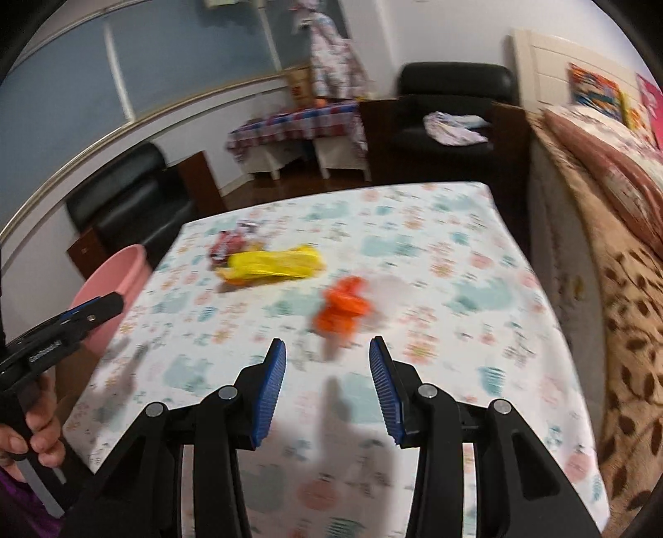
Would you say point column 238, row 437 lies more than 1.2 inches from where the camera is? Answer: yep
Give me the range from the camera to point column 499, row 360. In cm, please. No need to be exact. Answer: 15 centimetres
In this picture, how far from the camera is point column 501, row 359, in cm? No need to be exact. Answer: 15 centimetres
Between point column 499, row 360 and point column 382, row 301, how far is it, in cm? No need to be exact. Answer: 11 centimetres
